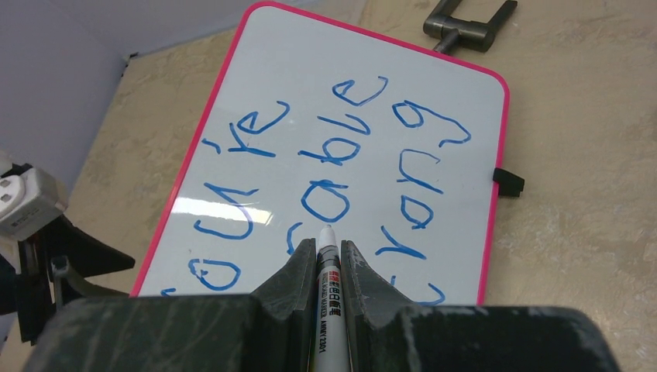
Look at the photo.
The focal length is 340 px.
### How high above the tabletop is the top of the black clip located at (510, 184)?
0.033 metres.

